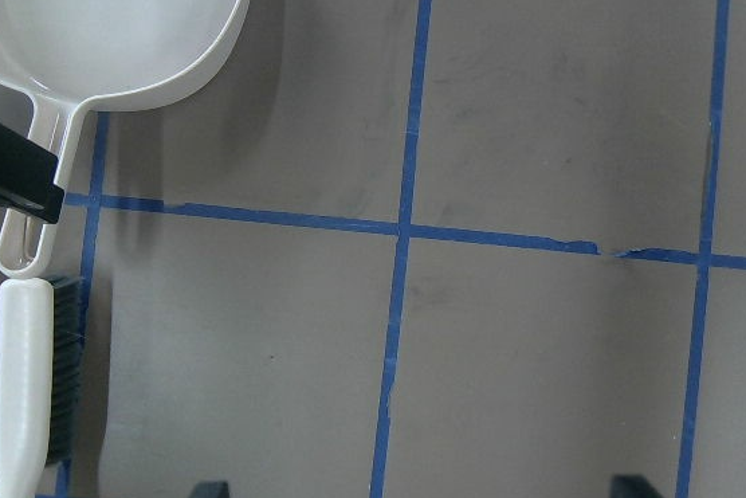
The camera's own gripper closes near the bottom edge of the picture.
Query: What's the sideways correction so the jaws line up with the white brush handle at pixel (26, 301), in mm?
Result: 255 millimetres to the left
Query: find the forward offset of the white brush handle at pixel (26, 301) from the fingertips along the approach axis
[mm]
Result: 278 millimetres
